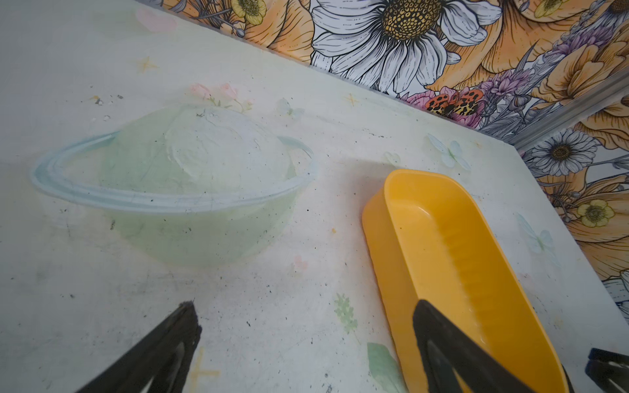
> how far is the bin at [385, 259] from point [444, 155] in real life
Measure in meters. Reply in plain English.
The straight-line distance between point [444, 155] and the bin at [385, 259] is 0.345 m.
> Estimate the camera's range to the bin at [385, 259]. Measure in meters. Reply in plain English.
The range from the camera to the bin at [385, 259] is 0.248 m.
> Determine whether point [138, 141] is located at a distance greater than 0.59 m from the camera. (yes/no)
No
> Tell me the distance between the camera and point [444, 155]. Measure in meters. Reply in plain English.
The picture puts point [444, 155] at a depth of 0.480 m.
> Compared with point [428, 50], is point [238, 330] closer to the camera? (yes/no)
Yes
> What distance is there between point [440, 252] and point [370, 17] in meters? Reply in plain English.
The estimated distance from point [370, 17] to point [440, 252] is 0.402 m.
